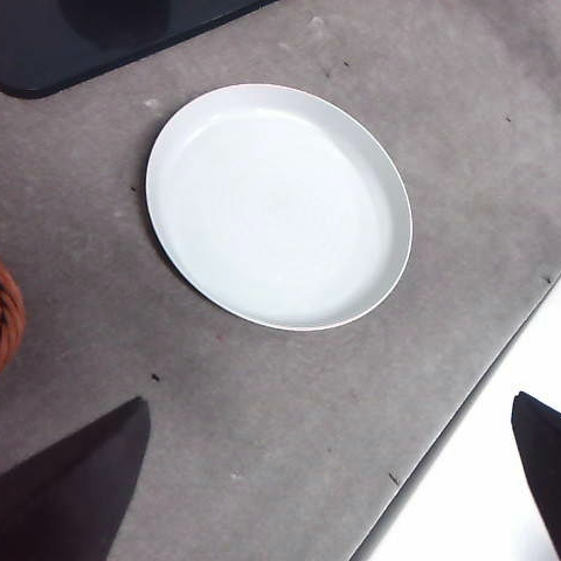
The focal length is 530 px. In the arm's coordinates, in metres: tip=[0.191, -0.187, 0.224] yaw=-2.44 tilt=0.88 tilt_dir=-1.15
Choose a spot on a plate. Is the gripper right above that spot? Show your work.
Plate: at (201, 140)
Spot straight below the gripper: (220, 494)
Offset right in the picture ≈ -0.036 m
Offset up in the picture ≈ 0.223 m
Picture right, in the arm's axes = (cos(yaw), sin(yaw)) = (cos(-2.44), sin(-2.44)) = (-0.764, -0.645)
Picture up, in the arm's axes = (-sin(yaw), cos(yaw)) = (0.645, -0.764)
Move = offset right · picture right + offset up · picture up = -0.036 · (-0.764, -0.645) + 0.223 · (0.645, -0.764) = (0.171, -0.147) m
Target = tip + move = (0.191, -0.187) + (0.171, -0.147) = (0.362, -0.334) m
Length of the move = √(0.171² + (-0.147)²) = 0.225 m
Lined up (within 0.02 m)? 0.225 ≥ 0.02, so no
